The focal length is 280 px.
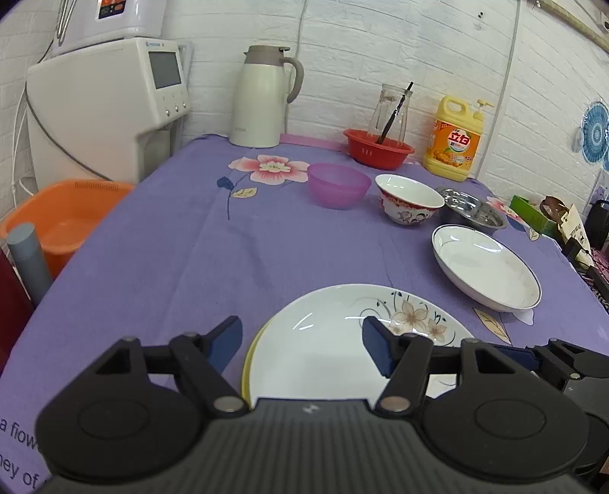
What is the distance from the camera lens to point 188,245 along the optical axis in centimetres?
28.6

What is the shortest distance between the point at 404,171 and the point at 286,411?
0.703 metres

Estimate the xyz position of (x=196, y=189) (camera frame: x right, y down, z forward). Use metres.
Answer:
(-0.178, -0.097, 0.400)

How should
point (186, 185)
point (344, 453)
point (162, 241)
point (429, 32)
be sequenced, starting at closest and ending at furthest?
1. point (344, 453)
2. point (162, 241)
3. point (186, 185)
4. point (429, 32)

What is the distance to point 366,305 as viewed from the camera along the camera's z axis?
0.227 m

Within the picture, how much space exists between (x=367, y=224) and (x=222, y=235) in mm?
200

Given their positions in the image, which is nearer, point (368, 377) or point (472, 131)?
point (368, 377)

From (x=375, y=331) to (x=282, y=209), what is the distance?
28.9cm

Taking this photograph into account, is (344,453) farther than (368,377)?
No

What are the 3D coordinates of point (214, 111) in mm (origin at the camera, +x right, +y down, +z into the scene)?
(-278, -394, 688)

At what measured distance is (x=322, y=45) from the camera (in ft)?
1.992

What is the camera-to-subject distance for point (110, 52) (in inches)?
14.20

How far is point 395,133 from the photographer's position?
2.054 ft

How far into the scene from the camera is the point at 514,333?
0.838ft

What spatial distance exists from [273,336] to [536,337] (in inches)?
12.02

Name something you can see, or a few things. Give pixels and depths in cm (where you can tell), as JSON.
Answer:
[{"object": "cream thermos jug", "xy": [263, 99], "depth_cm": 57.0}, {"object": "flowered plate", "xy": [335, 342], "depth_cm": 20.8}, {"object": "red basket", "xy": [377, 152], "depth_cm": 61.3}, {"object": "steel bowl", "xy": [474, 213]}, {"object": "white appliance", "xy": [103, 106], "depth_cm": 43.1}, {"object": "blue-rimmed white plate", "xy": [485, 262], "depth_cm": 35.9}]

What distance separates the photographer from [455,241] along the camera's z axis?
1.225 ft

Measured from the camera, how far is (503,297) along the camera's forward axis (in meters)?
0.306
